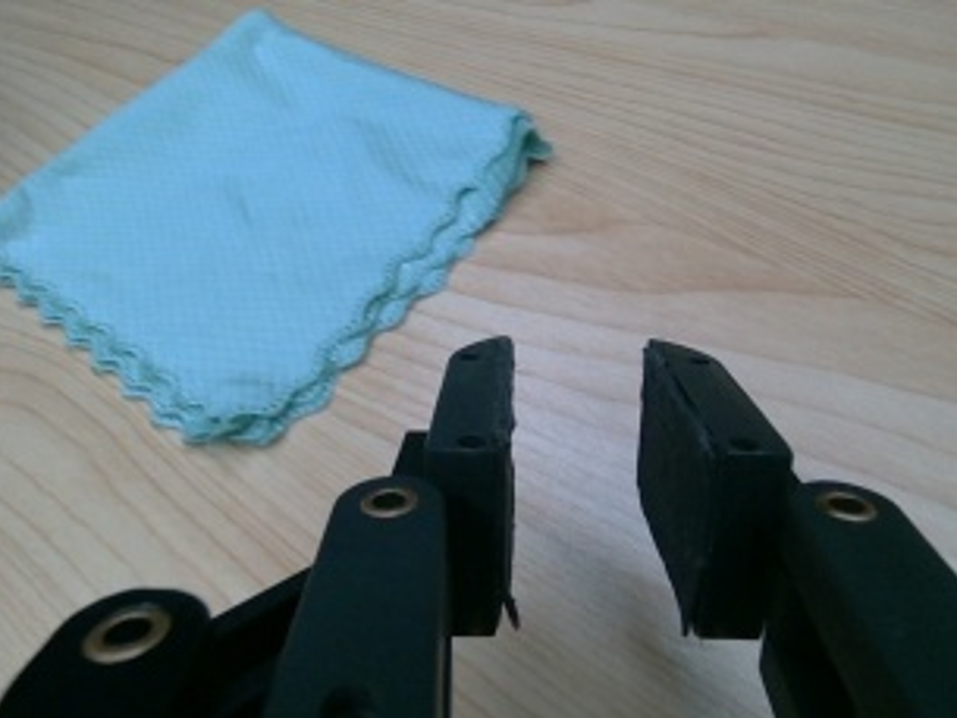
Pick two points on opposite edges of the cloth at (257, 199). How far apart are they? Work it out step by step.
Physical size ~ 12.4 cm
Edge pixels: (94, 363), (387, 70)
Apparent size = sqrt((387 - 94)**2 + (363 - 70)**2) = 414 px
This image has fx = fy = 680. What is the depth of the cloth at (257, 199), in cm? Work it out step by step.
Distance = focal length * physical size / apparent size = 680 * 12.4 / 414 = 20.4 cm
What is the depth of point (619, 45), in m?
0.223
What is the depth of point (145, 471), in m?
0.150
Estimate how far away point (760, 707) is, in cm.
11.0
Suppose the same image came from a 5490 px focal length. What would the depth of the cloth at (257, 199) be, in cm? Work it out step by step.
Distance = focal length * physical size / apparent size = 5490 * 12.4 / 414 = 164.4 cm
